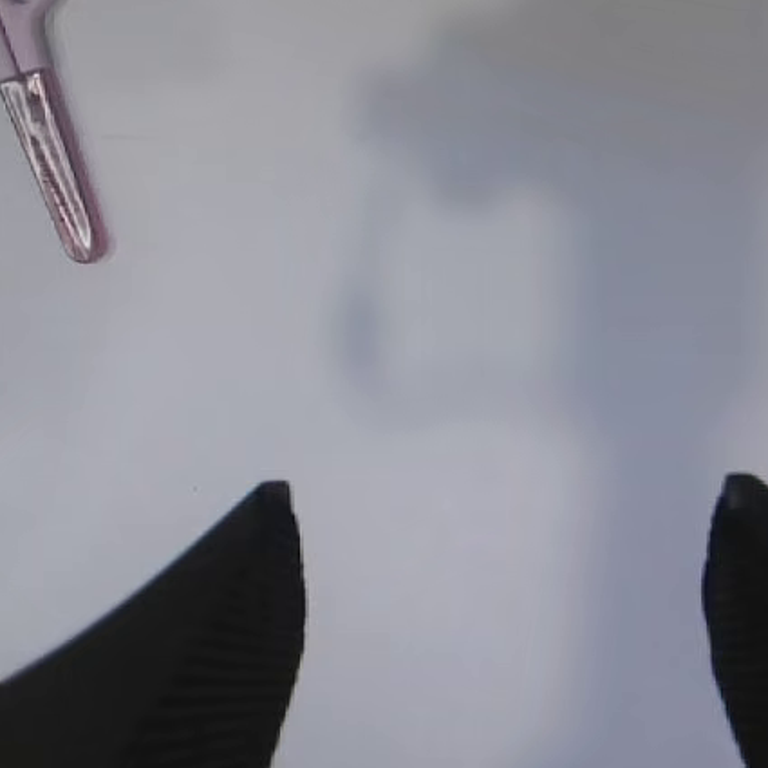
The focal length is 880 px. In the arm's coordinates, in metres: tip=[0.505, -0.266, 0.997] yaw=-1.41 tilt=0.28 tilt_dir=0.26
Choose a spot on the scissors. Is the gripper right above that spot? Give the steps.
Scissors: pixel (9, 24)
Where the gripper would land: (505, 305)
Offset right in the picture ≈ -0.175 m
Offset up in the picture ≈ 0.098 m
Picture right, in the arm's axes = (cos(yaw), sin(yaw)) = (cos(-1.41), sin(-1.41)) = (0.160, -0.987)
Picture up, in the arm's axes = (-sin(yaw), cos(yaw)) = (0.987, 0.160)
Move = offset right * picture right + offset up * picture up = -0.175 * (0.160, -0.987) + 0.098 * (0.987, 0.160) = (0.069, 0.188) m
Target = tip + move = (0.505, -0.266) + (0.069, 0.188) = (0.574, -0.078) m
Distance to move = sqrt(0.069^2 + 0.188^2) = 0.200 m
Lined up (within 0.02 m)? 0.200 >= 0.02, so no
